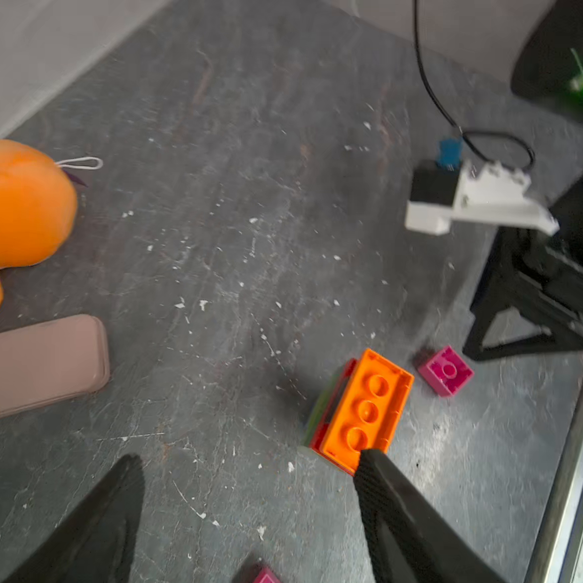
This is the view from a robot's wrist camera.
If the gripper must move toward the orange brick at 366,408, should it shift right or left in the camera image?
right
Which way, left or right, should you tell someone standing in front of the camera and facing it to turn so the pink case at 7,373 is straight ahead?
right
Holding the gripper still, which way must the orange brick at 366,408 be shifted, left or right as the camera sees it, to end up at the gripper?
left
